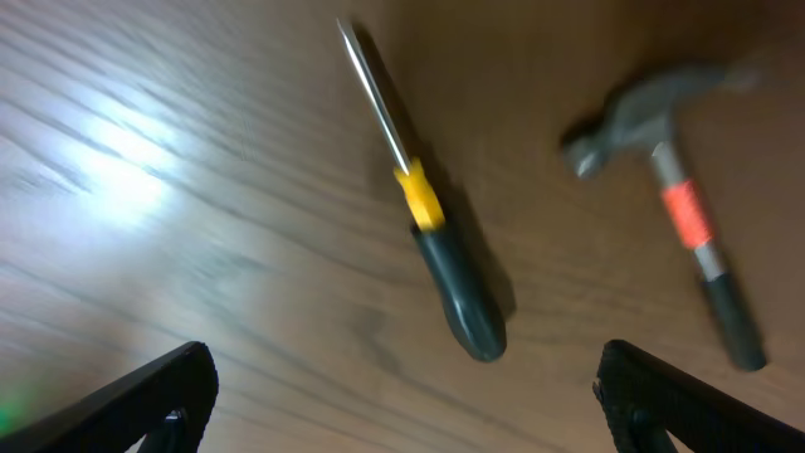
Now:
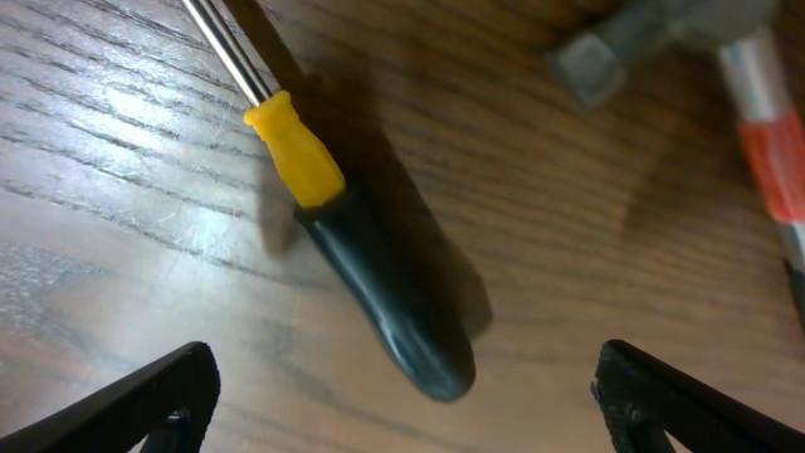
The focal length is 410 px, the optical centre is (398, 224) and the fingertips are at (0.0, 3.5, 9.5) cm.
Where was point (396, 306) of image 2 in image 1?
[466, 292]
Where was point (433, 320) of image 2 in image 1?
[486, 302]
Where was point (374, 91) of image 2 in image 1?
[462, 157]
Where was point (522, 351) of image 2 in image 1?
[535, 334]
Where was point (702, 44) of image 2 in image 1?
[638, 152]
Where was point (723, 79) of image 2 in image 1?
[651, 171]
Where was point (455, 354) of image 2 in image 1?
[499, 327]
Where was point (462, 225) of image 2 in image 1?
[502, 244]
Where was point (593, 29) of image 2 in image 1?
[584, 140]
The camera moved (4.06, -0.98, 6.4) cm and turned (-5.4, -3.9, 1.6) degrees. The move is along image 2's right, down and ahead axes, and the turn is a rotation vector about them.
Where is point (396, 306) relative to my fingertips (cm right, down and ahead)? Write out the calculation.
In image 1: (466, 292)
Lens distortion: small
With the camera's turn undone = (466, 292) rotated by (5.4, 3.9, -1.6) degrees = (496, 251)
Disparity in x = 496 - 396 = 100 px
Pixels from centre = 496 - 398 = 98 px
Depth = (focal length * move right - pixels from centre * move ahead) / disparity = (410 * 4.06 - 98 * 6.4) / 100 = (1664.6 - 627.2) / 100 = 1037.4 / 100 = 10.4 cm
Right of the camera = (x - centre x) * depth / focal length = (396 - 398) * 10.4 / 410 = -0.1 cm
Down from the camera = (y - centre y) * depth / focal length = (306 - 224) * 10.4 / 410 = 2.1 cm
From the fingertips = (right, down, depth) - fingertips = (-0.1, 2.1, 10.4) - (0.0, 3.5, 9.5) = (-0.1, -1.4, 0.9) cm
If I closed now, would that point be between the fingertips? maybe
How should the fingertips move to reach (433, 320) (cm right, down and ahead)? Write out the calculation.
In image 1: (486, 302)
Lens distortion: small
With the camera's turn undone = (486, 302) rotated by (5.4, 3.9, -1.6) degrees = (516, 261)
Disparity in x = 516 - 433 = 83 px
Pixels from centre = 516 - 398 = 118 px
Depth = (focal length * move right - pixels from centre * move ahead) / disparity = (410 * 4.06 - 118 * 6.4) / 83 = (1664.6 - 755.2) / 83 = 909.4 / 83 = 11.0 cm
Right of the camera = (x - centre x) * depth / focal length = (433 - 398) * 11.0 / 410 = 0.9 cm
Down from the camera = (y - centre y) * depth / focal length = (320 - 224) * 11.0 / 410 = 2.6 cm
From the fingertips = (right, down, depth) - fingertips = (0.9, 2.6, 11.0) - (0.0, 3.5, 9.5) = (0.9, -0.9, 1.5) cm
If I closed now, would that point be between the fingertips? no
